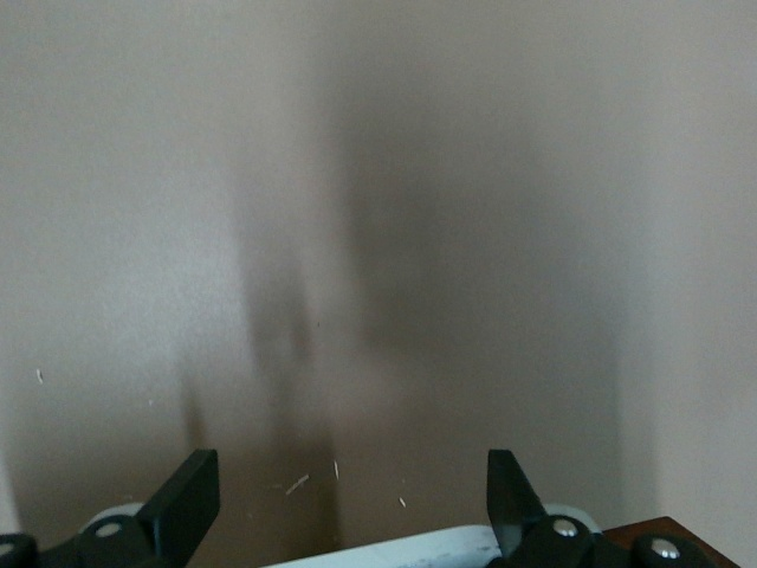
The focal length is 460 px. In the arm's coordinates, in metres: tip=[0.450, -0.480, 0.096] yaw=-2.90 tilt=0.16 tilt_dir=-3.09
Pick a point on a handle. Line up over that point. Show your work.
Handle: pixel (402, 550)
Going straight down, the gripper lands at: (336, 375)
Offset right in the picture ≈ 0.010 m
Offset up in the picture ≈ -0.012 m
Picture right, in the arm's axes = (cos(yaw), sin(yaw)) = (cos(-2.90), sin(-2.90)) = (-0.971, -0.239)
Picture up, in the arm's axes = (-sin(yaw), cos(yaw)) = (0.239, -0.971)
Move = offset right * picture right + offset up * picture up = 0.010 * (-0.971, -0.239) + (-0.012) * (0.239, -0.971) = (-0.013, 0.009) m
New position = tip + move = (0.450, -0.480) + (-0.013, 0.009) = (0.437, -0.471) m
Distance to move = sqrt((-0.013)^2 + 0.009^2) = 0.016 m
Already lined up (within 0.02 m)? 0.016 < 0.02, so yes
